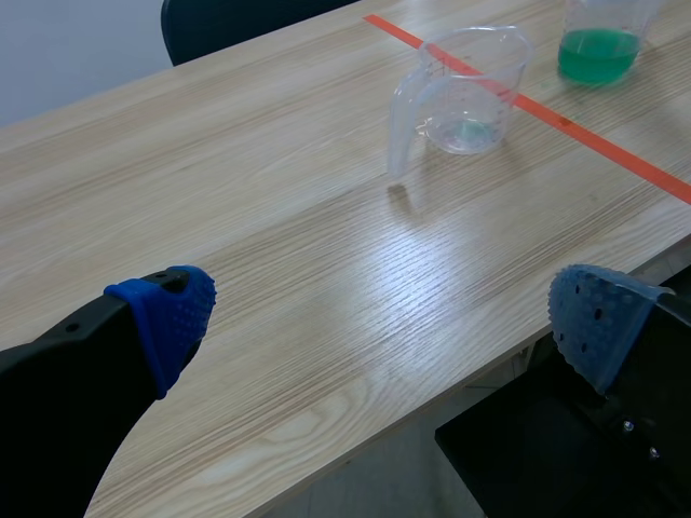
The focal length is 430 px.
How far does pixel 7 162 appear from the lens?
0.49 metres

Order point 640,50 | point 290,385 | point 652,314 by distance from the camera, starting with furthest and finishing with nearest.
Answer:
point 640,50
point 290,385
point 652,314

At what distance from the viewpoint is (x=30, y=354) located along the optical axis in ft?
0.20

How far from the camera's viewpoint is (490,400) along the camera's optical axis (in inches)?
19.55

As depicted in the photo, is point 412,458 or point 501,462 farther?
point 412,458

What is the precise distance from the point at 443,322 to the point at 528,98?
0.974ft

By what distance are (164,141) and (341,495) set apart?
800 mm

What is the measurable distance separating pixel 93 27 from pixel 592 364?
1.03m

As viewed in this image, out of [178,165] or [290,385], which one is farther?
[178,165]

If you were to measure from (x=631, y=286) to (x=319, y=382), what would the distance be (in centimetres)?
22.0

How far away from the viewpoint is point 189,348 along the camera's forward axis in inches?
3.86

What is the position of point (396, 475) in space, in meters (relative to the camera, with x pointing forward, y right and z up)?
(0.929, 0.105, -0.458)

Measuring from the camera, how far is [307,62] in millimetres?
567

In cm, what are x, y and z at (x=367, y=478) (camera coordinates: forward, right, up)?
(93.4, 4.1, -46.8)

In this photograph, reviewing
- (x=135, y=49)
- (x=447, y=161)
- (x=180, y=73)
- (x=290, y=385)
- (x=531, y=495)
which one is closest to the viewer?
(x=290, y=385)

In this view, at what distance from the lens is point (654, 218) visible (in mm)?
330

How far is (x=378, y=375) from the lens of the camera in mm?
277

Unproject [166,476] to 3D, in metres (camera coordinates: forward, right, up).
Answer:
(0.252, -0.109, -0.125)

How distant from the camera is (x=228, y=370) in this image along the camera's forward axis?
0.29m

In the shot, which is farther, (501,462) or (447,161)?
(501,462)

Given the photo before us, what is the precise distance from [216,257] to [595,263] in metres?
0.30

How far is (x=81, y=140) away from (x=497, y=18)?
1.857ft

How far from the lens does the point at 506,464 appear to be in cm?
45.2
